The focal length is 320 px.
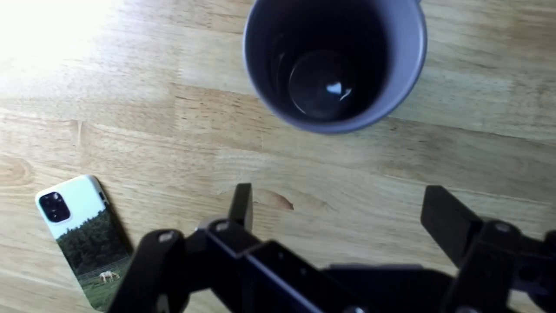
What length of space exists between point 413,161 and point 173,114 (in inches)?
8.85

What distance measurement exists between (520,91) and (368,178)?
13.9 cm

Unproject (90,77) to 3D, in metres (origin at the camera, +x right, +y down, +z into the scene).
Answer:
(-0.182, -0.077, 0.306)

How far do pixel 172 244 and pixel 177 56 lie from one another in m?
0.231

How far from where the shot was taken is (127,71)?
30.0cm

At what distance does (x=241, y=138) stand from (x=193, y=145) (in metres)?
0.049

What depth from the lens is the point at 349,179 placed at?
0.965 ft

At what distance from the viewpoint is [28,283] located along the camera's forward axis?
37.3 cm

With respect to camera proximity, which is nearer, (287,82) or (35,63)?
(287,82)

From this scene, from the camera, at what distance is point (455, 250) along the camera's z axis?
0.133 metres

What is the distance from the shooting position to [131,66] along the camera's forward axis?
0.298m

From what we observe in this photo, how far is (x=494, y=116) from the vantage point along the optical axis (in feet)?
0.872

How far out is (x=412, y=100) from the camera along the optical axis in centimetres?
27.2

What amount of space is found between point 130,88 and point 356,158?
222mm

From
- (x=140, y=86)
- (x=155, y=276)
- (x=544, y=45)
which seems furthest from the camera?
(x=140, y=86)

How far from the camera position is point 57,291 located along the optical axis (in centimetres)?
37.1

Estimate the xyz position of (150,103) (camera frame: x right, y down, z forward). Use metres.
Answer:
(-0.123, -0.052, 0.304)

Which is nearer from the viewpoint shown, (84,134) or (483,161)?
(483,161)

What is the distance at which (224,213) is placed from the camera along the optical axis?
12.56 inches

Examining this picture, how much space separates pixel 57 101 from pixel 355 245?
0.326 metres

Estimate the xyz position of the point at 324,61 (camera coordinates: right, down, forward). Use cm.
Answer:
(3.9, -8.2, 27.3)

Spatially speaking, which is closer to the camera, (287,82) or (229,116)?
(287,82)

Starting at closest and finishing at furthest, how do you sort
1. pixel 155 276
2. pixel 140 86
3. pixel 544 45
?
pixel 155 276, pixel 544 45, pixel 140 86
